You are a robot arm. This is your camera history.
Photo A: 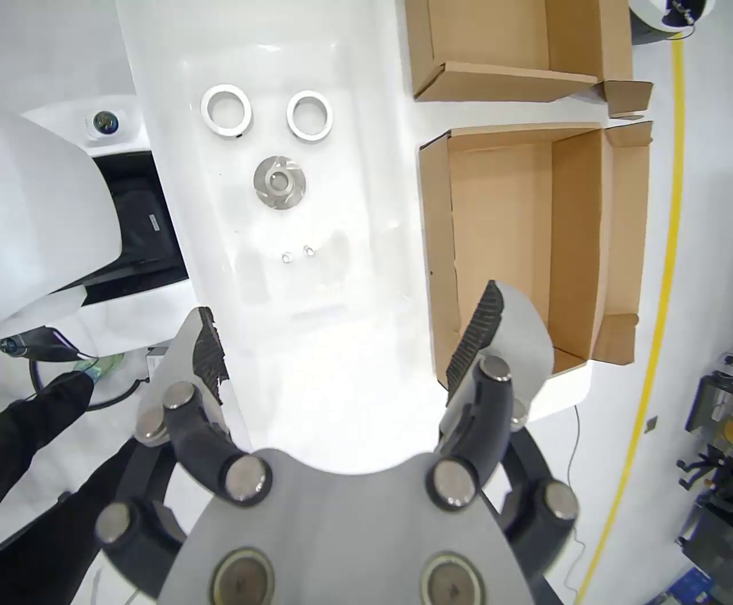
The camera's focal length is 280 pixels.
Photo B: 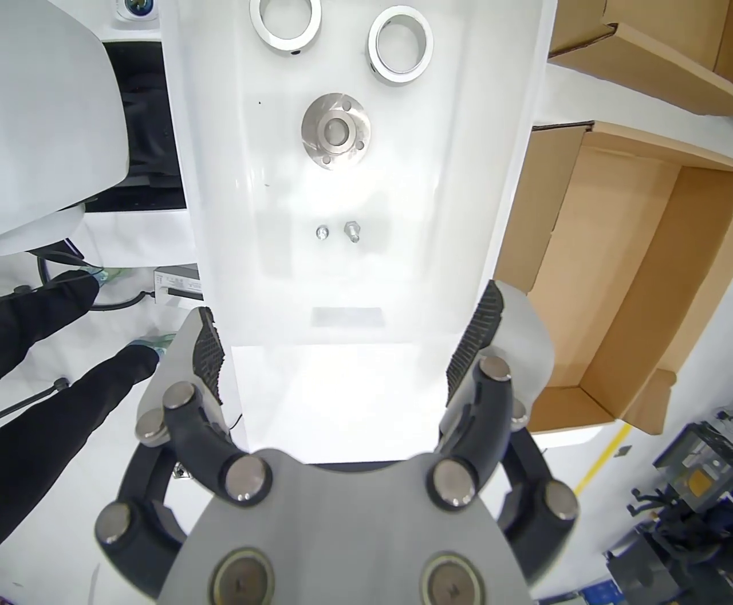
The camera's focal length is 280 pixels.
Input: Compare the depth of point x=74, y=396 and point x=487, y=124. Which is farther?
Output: point x=74, y=396
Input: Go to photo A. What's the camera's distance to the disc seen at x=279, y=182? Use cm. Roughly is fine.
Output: about 29 cm
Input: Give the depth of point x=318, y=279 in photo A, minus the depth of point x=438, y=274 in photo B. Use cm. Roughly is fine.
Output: 5 cm
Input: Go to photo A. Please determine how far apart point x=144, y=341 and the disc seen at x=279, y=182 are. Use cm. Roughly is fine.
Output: about 62 cm
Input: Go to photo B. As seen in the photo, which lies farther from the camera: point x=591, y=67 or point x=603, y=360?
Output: point x=603, y=360
